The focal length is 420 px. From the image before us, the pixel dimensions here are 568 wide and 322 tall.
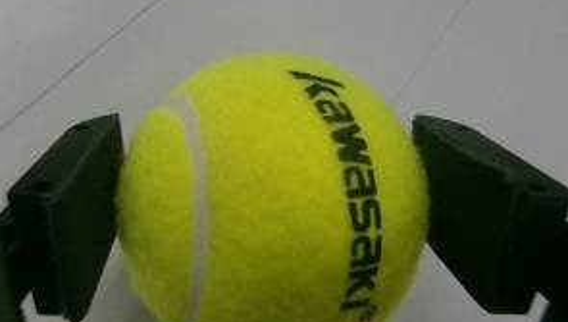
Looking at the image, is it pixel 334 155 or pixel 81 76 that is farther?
pixel 81 76

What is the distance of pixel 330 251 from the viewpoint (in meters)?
0.076

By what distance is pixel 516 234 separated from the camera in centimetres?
8.0

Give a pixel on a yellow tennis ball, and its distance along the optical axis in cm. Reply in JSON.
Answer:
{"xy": [274, 209], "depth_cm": 7.4}

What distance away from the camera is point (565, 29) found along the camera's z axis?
0.191 m

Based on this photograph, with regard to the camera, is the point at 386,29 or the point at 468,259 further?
the point at 386,29

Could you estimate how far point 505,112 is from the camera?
0.165 meters

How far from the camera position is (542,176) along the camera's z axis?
0.272ft

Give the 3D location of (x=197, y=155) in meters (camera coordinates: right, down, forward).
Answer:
(-0.016, -0.001, 0.078)

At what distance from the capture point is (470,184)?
9.0 cm

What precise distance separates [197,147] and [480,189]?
57mm

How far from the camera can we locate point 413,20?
0.175 metres

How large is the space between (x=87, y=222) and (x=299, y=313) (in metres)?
0.045

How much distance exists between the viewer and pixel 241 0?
0.161 meters

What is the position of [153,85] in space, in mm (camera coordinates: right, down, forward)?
(-44, -25, 138)

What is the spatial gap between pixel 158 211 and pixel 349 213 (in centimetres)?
3.6

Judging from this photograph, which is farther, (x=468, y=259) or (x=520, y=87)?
(x=520, y=87)

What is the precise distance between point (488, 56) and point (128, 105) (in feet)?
0.457
